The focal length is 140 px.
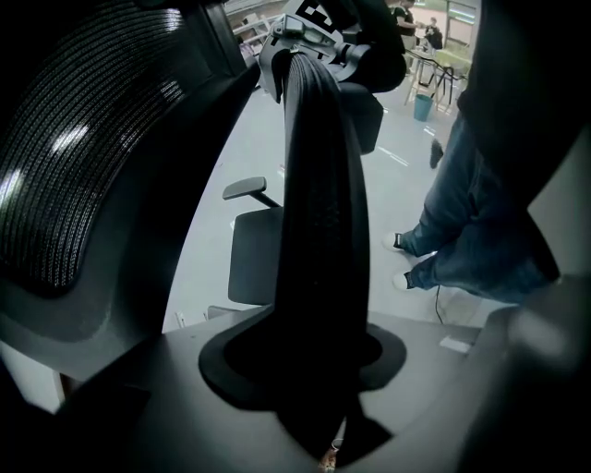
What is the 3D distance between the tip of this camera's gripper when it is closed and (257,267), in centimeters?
56.6

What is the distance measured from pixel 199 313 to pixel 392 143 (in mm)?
2818

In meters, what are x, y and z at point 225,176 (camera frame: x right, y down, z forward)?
(-1.042, -0.858, 1.807)

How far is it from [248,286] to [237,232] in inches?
11.66

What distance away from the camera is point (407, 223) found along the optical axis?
3.034ft

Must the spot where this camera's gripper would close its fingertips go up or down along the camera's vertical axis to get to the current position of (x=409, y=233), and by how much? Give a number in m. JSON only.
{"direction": "up", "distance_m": 0.072}

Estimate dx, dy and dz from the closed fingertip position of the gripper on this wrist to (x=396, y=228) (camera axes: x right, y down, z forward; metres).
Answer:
(0.749, -0.110, 0.833)

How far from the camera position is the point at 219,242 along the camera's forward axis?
4.783ft

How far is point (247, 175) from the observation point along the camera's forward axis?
65.44 inches

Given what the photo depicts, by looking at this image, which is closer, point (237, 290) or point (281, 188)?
point (237, 290)

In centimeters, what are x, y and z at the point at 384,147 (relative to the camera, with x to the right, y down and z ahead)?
(90.8, -93.1, 118.1)

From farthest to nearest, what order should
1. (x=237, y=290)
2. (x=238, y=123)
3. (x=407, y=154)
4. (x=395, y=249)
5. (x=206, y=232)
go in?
(x=238, y=123)
(x=206, y=232)
(x=407, y=154)
(x=395, y=249)
(x=237, y=290)

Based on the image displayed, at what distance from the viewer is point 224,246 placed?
141.5 cm

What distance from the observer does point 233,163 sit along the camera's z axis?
185.5 cm

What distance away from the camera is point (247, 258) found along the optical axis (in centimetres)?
66.2

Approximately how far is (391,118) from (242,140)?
2255 millimetres

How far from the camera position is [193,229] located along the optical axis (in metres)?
1.700

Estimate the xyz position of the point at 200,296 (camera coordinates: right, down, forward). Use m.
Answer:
(-1.087, 0.675, 1.316)

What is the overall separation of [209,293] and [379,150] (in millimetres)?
2335

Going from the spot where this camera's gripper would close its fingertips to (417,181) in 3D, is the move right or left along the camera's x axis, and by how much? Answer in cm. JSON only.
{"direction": "right", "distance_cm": 106.9}

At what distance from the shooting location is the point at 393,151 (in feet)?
3.723

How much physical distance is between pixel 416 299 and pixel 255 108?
161.18 inches

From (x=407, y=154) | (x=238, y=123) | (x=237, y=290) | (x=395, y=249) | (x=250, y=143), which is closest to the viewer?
(x=237, y=290)

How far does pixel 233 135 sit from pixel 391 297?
11.017ft

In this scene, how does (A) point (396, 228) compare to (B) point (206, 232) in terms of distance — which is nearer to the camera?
(A) point (396, 228)

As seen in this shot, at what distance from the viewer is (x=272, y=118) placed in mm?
1969

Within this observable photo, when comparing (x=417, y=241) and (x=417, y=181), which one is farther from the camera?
(x=417, y=181)
